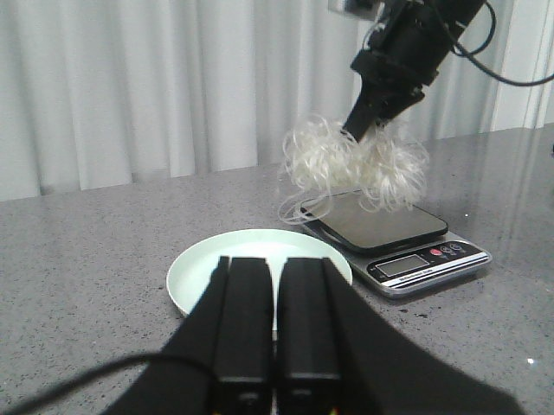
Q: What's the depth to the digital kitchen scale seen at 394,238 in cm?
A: About 46.7 cm
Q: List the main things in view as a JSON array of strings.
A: ["plate", "digital scale", "bundle of thin pale strands", "black robot grippers", "speckled grey tabletop", "white curtain"]
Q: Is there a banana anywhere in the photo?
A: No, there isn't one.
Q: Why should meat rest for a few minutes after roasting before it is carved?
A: Resting helps the meat keep its juices, so less runs out when it is cut.
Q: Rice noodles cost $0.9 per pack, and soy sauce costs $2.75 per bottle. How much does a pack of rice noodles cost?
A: A pack of rice noodles costs $0.9.
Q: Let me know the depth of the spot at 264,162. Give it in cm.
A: About 84.5 cm
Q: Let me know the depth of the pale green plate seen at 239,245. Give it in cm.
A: About 50.2 cm
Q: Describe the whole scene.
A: A black robotic gripper holds a tangled bundle of thin, pale, noodle-like strands above a digital scale. A pale round plate sits beside the scale on a speckled grey tabletop, with the camera's own black gripper in the foreground. A white curtain hangs in the background.
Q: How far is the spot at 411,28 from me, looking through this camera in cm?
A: About 37.4 cm
